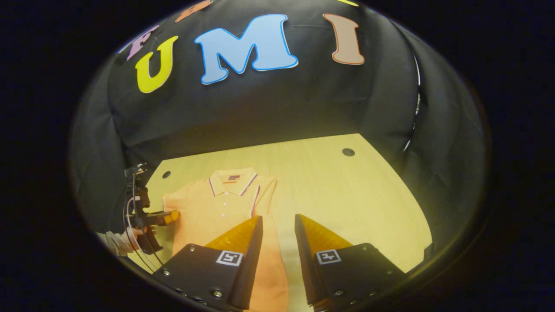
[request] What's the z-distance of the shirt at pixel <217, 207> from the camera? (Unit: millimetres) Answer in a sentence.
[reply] It's 380 mm away.
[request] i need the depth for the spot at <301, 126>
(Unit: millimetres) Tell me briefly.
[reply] Looks like 583 mm.
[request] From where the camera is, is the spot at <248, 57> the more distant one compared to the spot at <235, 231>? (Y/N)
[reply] Y.
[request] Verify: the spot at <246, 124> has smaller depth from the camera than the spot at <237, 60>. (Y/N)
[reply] N.
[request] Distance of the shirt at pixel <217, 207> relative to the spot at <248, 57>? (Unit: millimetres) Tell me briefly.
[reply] Roughly 584 mm.
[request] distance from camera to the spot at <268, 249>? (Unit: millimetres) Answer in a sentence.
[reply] The depth is 261 mm.
